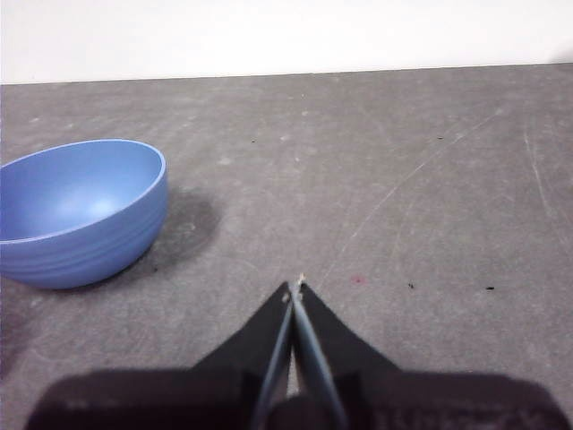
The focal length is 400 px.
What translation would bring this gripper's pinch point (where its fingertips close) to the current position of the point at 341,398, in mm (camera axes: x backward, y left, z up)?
(55, -7, -2)

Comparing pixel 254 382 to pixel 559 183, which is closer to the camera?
pixel 254 382

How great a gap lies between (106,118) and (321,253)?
0.456 meters

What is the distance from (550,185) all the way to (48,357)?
0.429m

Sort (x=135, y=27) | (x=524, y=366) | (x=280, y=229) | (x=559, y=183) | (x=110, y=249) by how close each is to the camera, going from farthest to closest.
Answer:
1. (x=135, y=27)
2. (x=559, y=183)
3. (x=280, y=229)
4. (x=110, y=249)
5. (x=524, y=366)

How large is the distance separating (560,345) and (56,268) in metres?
0.311

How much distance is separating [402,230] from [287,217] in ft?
0.333

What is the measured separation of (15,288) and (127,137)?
28.3 cm

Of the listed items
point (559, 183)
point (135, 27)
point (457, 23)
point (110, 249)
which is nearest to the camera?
point (110, 249)

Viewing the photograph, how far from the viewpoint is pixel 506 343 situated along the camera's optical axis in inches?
9.59

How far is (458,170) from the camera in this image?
413 mm

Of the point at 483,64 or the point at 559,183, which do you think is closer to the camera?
the point at 559,183

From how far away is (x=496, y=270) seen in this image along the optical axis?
29.3 cm

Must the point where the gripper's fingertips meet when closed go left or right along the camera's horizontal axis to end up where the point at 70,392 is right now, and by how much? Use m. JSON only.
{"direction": "left", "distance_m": 0.030}

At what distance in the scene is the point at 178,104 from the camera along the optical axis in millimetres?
647

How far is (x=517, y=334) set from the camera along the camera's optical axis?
0.813 feet

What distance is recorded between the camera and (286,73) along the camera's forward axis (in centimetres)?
75.1

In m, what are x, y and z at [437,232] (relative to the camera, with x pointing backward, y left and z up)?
(-0.334, -0.119, -0.016)

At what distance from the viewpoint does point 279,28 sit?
707 mm

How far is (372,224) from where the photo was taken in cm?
34.9

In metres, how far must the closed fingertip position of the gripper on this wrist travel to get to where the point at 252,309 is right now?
0.164

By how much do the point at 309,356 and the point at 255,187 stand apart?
1.076ft

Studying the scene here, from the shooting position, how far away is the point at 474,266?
0.298 metres

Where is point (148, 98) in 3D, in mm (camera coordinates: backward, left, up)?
(-679, 244, 192)

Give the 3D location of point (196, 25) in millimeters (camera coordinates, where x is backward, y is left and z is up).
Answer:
(-719, 172, 334)

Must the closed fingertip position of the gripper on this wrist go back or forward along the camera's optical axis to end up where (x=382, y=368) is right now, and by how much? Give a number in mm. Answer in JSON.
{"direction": "back", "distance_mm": 43}

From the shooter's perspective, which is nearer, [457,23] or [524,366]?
[524,366]
